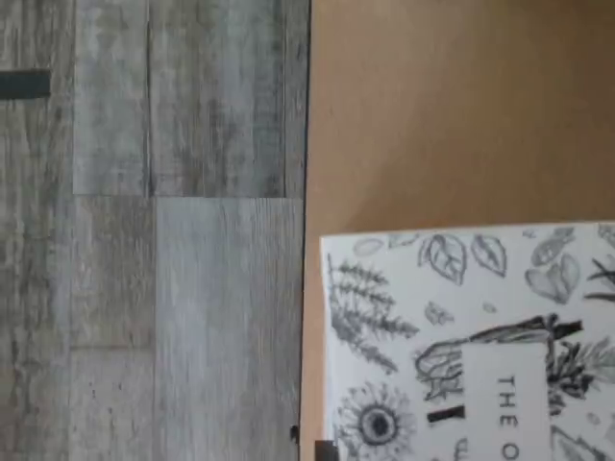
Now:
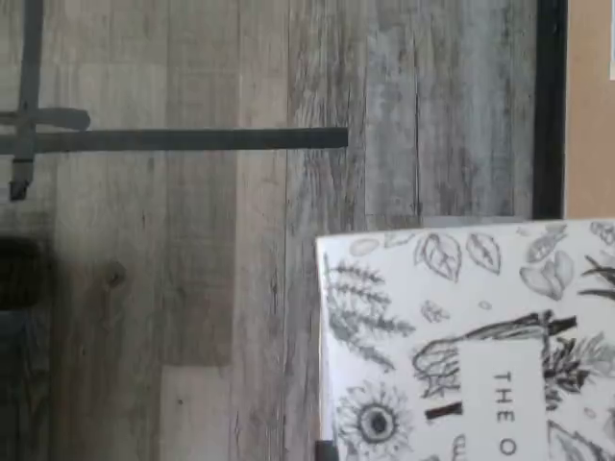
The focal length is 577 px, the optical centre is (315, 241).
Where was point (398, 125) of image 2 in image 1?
[121, 65]
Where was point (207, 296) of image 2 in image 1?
out of view
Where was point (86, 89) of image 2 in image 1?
out of view
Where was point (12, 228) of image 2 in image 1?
out of view
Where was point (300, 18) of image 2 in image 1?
out of view
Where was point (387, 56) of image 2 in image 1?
out of view
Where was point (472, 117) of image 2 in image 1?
[227, 54]
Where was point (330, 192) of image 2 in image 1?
[24, 162]
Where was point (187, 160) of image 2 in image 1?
out of view
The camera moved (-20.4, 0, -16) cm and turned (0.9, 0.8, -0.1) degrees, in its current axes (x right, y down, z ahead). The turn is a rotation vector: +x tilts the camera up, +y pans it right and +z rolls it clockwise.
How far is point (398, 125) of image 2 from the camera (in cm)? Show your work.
Match in image 1: (121, 65)
Lens distortion: small
Without the rotation = (121, 65) rotated by (-0.9, -0.8, 0.1) degrees = (113, 74)
Disparity in x = 113 - 398 = -285 px
Pixels from centre = 113 - 315 = -202 px
Depth = (focal length * move right - pixels from centre * move ahead) / disparity = (577 * (-20.4) - (-202) * (-16)) / (-285) = (-11770.8 - 3232) / (-285) = -15002.8 / (-285) = 52.6 cm
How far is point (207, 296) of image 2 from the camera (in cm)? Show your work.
Match in image 1: out of view, so can't triangulate
Depth ~ 52.9 cm
